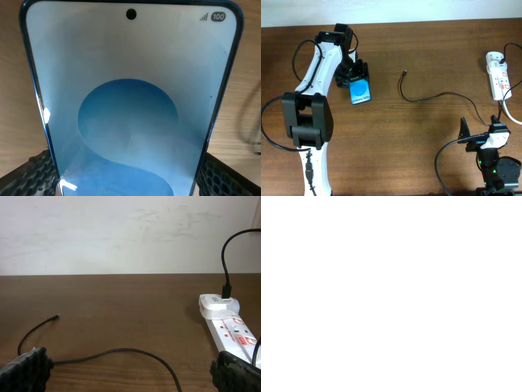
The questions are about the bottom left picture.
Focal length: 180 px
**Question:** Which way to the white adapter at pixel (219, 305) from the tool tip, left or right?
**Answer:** right

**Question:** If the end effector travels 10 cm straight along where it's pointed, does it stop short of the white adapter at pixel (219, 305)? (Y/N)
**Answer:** Y

